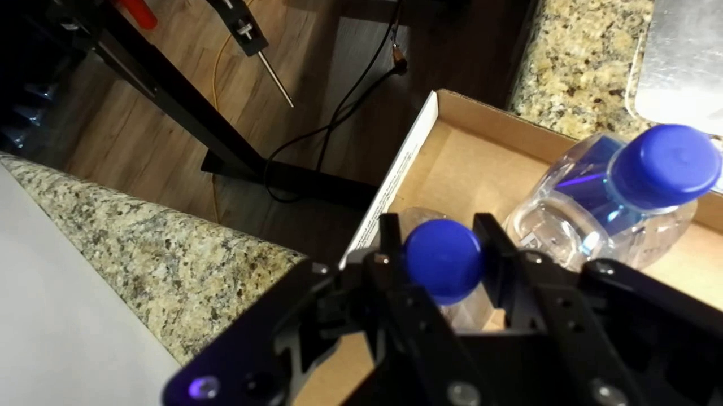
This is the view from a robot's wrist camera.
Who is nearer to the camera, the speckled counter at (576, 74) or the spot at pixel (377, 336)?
The spot at pixel (377, 336)
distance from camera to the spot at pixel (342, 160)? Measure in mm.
1314 millimetres
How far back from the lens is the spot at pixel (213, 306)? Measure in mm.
342 millimetres
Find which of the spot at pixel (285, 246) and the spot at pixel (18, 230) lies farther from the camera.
The spot at pixel (285, 246)
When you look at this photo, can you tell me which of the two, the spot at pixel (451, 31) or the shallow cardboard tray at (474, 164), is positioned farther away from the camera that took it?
The spot at pixel (451, 31)
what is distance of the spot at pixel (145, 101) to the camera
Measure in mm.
1479 millimetres
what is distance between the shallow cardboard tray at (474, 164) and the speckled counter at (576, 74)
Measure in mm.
126 millimetres
